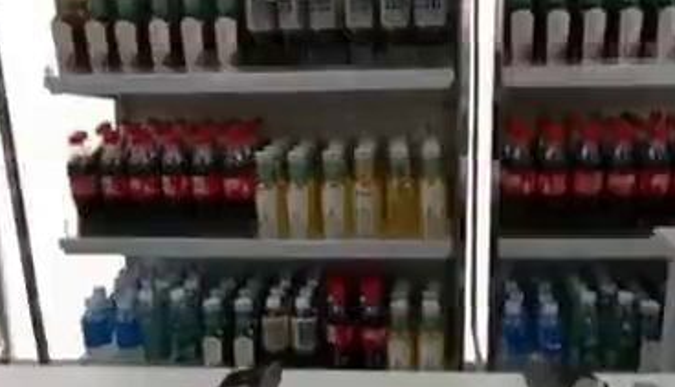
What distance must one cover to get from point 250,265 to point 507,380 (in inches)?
44.70

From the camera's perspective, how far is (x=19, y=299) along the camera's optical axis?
7.272ft

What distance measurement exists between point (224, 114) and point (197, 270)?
425 mm

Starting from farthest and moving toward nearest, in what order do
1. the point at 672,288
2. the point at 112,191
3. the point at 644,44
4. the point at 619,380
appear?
the point at 112,191
the point at 644,44
the point at 672,288
the point at 619,380

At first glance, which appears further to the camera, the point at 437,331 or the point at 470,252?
the point at 437,331

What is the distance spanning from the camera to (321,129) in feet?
5.474

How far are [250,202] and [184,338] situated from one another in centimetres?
36.0

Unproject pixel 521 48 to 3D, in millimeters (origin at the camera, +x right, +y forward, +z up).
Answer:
(381, 1245, 296)

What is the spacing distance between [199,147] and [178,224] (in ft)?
0.599

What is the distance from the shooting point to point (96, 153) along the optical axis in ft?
4.680

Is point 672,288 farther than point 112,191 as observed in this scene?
No

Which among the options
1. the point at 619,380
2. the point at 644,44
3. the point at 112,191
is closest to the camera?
the point at 619,380

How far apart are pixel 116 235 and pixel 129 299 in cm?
16.5

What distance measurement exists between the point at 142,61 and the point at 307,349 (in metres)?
0.733

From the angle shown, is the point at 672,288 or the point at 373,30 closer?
the point at 672,288

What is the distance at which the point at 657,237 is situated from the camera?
1056 mm

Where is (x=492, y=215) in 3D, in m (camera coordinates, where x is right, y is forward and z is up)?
(0.306, 1.175, -0.044)

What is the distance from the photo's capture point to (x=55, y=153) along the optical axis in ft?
6.951

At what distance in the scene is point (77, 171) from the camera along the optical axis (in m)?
1.426

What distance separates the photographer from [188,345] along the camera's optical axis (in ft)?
4.695

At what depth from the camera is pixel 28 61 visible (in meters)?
2.080

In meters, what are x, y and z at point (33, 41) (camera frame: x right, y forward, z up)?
(-0.962, 2.067, 0.479)

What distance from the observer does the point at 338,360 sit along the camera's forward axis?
1370 mm
